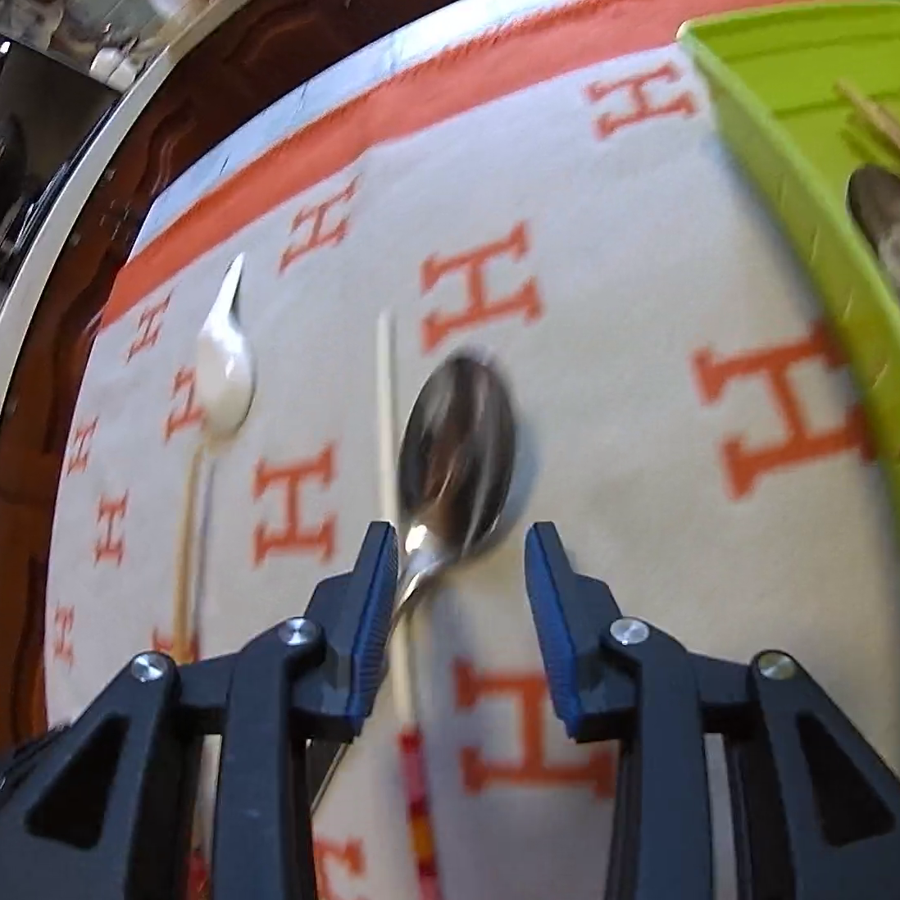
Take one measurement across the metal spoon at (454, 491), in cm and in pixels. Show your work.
Actual size ~ 3.3 cm
Endpoints: (398, 489), (508, 493)
Apparent size = sqrt((508 - 398)**2 + (493 - 489)**2) = 110 px
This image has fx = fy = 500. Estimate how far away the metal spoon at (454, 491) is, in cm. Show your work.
Depth = focal length * actual size / apparent size = 500 * 3.3 / 110 = 15.0 cm
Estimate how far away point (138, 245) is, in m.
0.431
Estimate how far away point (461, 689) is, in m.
0.130
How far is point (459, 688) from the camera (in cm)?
13.1
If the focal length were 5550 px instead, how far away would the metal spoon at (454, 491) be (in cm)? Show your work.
Depth = focal length * actual size / apparent size = 5550 * 3.3 / 110 = 166.5 cm
